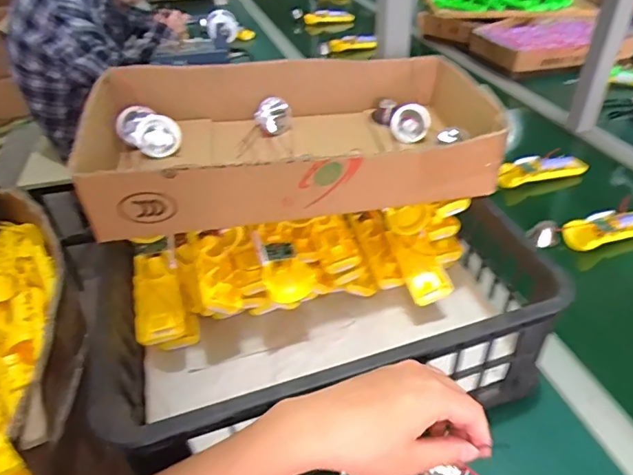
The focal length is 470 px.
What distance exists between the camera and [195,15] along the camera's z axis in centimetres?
155.1

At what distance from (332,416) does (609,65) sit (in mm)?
856

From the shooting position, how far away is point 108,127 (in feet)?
1.70

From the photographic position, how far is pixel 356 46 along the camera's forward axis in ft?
4.35

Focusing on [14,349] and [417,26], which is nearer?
[14,349]

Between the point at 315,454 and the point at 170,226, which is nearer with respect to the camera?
the point at 315,454

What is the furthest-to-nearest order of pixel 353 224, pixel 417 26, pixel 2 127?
pixel 2 127 > pixel 417 26 > pixel 353 224

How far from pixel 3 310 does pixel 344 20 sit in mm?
1326

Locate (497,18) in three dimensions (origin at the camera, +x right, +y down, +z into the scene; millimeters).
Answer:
(517, -624, 1289)

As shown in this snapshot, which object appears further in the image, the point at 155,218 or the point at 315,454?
the point at 155,218

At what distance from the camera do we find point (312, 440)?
0.935 feet

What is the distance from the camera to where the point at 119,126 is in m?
0.54

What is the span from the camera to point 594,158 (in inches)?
38.27

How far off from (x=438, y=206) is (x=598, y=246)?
292 mm

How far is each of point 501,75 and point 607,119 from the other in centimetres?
28.9

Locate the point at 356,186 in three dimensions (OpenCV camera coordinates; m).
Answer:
(0.040, -0.050, 0.464)

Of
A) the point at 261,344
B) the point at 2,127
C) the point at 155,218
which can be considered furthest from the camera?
the point at 2,127

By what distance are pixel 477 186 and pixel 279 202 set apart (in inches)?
8.44

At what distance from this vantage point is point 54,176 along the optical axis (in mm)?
1326

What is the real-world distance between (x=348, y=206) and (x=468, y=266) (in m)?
0.19

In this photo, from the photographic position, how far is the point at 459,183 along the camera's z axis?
1.600 feet

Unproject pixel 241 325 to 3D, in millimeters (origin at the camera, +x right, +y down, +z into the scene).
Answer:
(-86, 104, 562)

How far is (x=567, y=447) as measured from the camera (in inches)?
16.71
